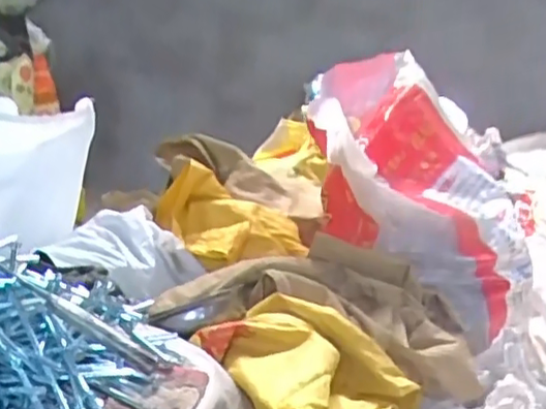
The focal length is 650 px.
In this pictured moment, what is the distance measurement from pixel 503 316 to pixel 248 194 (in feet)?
1.476

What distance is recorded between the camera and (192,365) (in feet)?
2.097

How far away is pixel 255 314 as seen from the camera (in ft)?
2.529

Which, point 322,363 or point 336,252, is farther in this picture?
point 336,252

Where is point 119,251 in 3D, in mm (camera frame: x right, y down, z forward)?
(-238, 73, 998)

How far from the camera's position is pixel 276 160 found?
2.871 metres

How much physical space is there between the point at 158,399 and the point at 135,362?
0.132ft

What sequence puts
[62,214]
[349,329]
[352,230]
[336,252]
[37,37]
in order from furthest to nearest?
[37,37], [62,214], [352,230], [336,252], [349,329]

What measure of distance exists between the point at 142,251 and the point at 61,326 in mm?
396

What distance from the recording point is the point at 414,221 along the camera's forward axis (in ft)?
3.015

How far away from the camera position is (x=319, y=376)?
0.658 metres

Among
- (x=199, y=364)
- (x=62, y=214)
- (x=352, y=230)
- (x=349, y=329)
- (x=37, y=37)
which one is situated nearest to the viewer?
(x=199, y=364)

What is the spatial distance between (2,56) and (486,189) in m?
1.586

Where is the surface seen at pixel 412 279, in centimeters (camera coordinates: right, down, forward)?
(19.7, 10.6, 93.0)

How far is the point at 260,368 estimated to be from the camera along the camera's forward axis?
679mm

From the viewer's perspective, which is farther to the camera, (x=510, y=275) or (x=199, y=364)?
(x=510, y=275)

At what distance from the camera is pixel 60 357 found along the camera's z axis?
1.827 feet

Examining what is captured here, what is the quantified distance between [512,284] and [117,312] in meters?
0.635

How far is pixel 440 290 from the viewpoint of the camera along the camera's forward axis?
942 mm

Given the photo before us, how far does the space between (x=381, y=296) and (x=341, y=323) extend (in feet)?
0.388

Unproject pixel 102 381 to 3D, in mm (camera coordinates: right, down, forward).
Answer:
(-154, 161, 583)

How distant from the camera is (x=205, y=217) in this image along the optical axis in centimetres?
101.1

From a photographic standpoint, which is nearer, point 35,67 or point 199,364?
point 199,364
